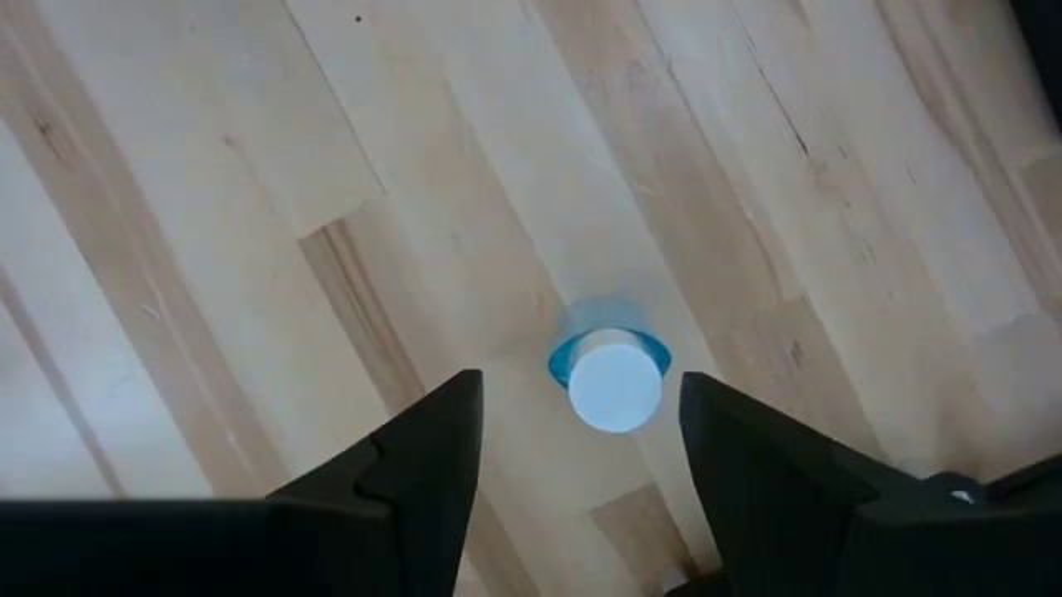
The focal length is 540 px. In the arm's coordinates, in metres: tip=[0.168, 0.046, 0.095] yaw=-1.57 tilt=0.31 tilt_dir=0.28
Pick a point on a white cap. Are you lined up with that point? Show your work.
White cap: pixel (614, 385)
Where the gripper would land: (582, 370)
Gap right in the picture ≈ 0.008 m
Gap up in the picture ≈ -0.004 m
Picture right, in the arm's axes = (cos(yaw), sin(yaw)) = (cos(-1.57), sin(-1.57)) = (0.001, -1.000)
Picture up, in the arm's axes = (-sin(yaw), cos(yaw)) = (1.000, 0.001)
Move = gap right × picture right + gap up × picture up = 0.008 × (0.001, -1.000) + (-0.004) × (1.000, 0.001) = (-0.004, -0.008) m
New position = tip + move = (0.168, 0.046) + (-0.004, -0.008) = (0.164, 0.038) m
Length of the move = √((-0.004)² + (-0.008)²) = 0.009 m
Lined up (within 0.02 m)? 0.009 < 0.02, so yes
